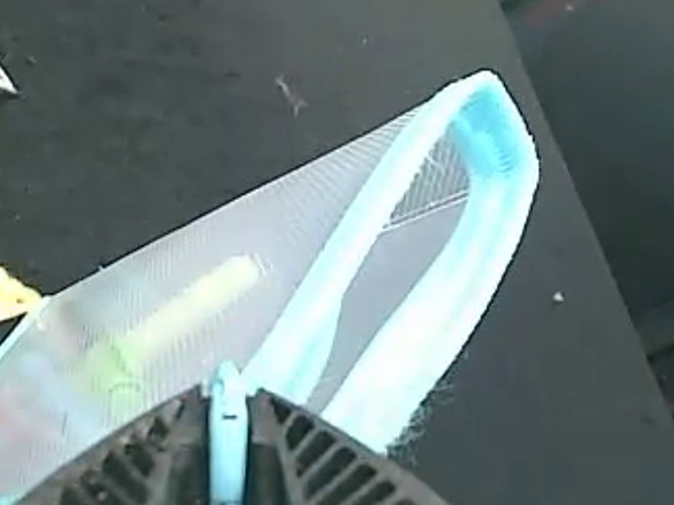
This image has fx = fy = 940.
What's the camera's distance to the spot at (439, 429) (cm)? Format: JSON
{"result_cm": 43.3}
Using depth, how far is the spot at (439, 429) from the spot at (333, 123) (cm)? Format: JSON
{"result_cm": 16.0}
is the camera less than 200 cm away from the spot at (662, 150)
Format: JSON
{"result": true}
